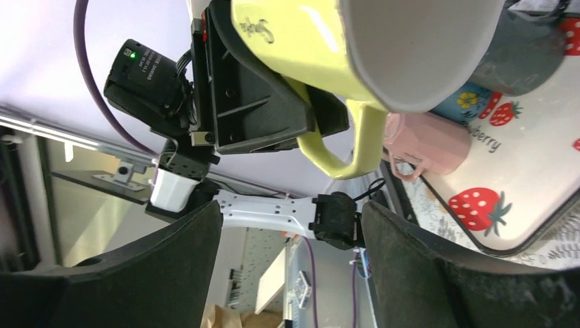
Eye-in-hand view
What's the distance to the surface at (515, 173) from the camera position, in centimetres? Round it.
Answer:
35 cm
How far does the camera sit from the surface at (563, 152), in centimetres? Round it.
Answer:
31 cm
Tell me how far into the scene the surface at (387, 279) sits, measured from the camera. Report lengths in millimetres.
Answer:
106 mm
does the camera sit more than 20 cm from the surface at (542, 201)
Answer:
yes
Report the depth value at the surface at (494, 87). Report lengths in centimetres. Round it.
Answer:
38 cm
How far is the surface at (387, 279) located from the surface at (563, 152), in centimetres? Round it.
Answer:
33 cm
